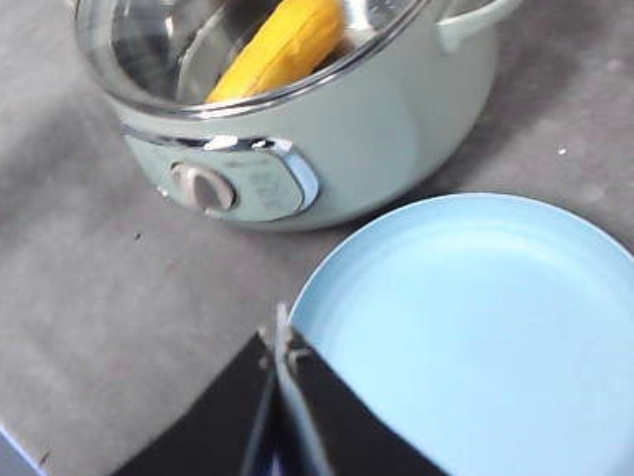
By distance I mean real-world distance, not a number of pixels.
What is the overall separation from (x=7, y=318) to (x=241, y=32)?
0.263m

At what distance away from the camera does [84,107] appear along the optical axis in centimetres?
61.2

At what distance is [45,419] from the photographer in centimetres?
46.6

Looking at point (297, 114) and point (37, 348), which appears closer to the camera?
point (297, 114)

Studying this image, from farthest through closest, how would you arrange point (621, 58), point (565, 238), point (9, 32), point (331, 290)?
point (9, 32)
point (621, 58)
point (331, 290)
point (565, 238)

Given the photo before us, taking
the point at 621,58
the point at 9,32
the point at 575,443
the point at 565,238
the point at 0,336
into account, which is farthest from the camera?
the point at 9,32

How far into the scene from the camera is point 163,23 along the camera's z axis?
1.615 ft

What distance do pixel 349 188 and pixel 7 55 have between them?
43.4 centimetres

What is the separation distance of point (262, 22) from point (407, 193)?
0.553ft

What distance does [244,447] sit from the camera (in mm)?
90

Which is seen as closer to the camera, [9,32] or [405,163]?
[405,163]

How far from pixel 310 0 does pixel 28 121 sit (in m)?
0.295

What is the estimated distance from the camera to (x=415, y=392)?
0.398 metres

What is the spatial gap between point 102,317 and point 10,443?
0.319 feet

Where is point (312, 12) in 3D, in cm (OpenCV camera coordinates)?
(-0.3, -14.3, 46.3)

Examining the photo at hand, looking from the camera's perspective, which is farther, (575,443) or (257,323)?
(257,323)

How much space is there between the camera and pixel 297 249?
0.476 m

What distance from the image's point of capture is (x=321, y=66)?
0.484 metres

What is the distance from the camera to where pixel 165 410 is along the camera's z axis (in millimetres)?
445

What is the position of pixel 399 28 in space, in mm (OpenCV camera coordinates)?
(40, -102, 359)

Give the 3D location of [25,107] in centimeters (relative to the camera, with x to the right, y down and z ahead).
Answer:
(-25.5, -11.4, 63.6)

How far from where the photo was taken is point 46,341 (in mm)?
498

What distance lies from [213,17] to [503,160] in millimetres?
224
